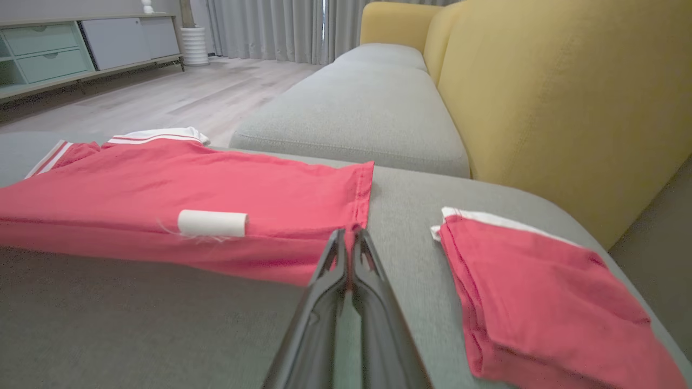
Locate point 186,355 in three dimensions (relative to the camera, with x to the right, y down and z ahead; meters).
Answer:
(-0.103, 0.090, 0.169)

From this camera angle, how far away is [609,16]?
1.103 ft

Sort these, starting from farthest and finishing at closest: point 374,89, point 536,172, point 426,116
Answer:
point 374,89 → point 426,116 → point 536,172

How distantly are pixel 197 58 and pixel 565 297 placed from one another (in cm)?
359.9

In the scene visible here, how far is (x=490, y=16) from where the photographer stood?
0.682 metres

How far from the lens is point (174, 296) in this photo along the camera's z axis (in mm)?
198

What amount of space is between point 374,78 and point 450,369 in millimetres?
1008

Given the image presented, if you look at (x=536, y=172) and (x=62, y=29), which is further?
(x=62, y=29)

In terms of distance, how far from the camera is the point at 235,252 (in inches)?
8.51

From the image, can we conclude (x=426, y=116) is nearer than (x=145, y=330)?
No

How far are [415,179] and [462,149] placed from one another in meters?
0.268

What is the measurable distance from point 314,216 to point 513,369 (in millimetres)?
193

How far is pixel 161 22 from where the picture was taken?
2.235m

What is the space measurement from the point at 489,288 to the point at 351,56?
5.507 ft

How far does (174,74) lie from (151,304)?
3.066 metres

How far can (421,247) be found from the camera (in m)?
0.259

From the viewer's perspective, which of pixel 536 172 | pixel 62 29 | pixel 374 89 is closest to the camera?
pixel 536 172

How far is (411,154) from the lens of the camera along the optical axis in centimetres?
54.0

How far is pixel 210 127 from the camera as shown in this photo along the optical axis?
146.3 centimetres

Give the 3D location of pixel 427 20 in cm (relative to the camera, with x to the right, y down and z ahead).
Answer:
(66.0, -159.9, 213.2)

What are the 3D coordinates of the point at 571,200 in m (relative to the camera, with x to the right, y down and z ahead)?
(0.413, -0.028, 0.478)

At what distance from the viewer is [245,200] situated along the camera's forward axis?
0.282 meters
